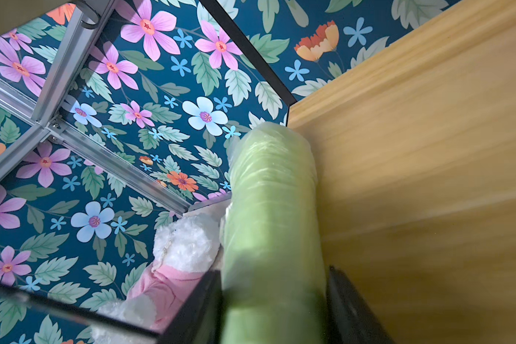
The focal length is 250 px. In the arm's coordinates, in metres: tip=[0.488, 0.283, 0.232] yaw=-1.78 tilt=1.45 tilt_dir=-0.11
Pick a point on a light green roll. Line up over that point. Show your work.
Light green roll: pixel (274, 269)
Going straight down, the gripper lands at: (269, 284)
Gap right in the image ≈ 0.010 m
Gap up in the image ≈ -0.002 m
Image right, in the arm's axes = (cos(yaw), sin(yaw)) = (cos(-1.78), sin(-1.78)) = (-0.208, -0.978)
Image up, in the arm's axes = (-sin(yaw), cos(yaw)) = (0.978, -0.208)
Move = gap right × image right + gap up × image up = 0.010 × (-0.208, -0.978) + (-0.002) × (0.978, -0.208) = (-0.004, -0.009) m
New position = tip + move = (0.488, 0.283) + (-0.004, -0.009) = (0.484, 0.274) m
Distance to move = √((-0.004)² + (-0.009)²) = 0.010 m
Lined up before moving (within 0.02 m)? 0.010 < 0.02, so yes
